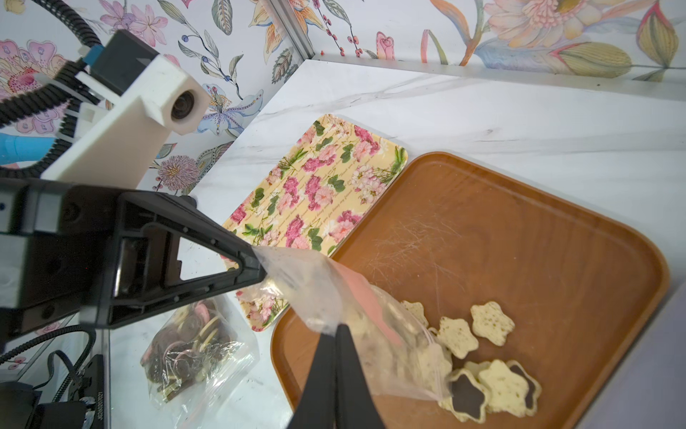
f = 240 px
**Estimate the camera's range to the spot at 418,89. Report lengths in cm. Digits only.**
38.4

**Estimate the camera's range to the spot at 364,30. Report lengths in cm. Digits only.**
47.8

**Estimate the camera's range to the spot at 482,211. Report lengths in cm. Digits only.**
25.1

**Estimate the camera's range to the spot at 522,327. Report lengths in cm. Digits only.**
19.5

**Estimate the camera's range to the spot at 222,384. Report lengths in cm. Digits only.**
30.1

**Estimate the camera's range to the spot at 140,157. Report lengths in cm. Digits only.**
13.1

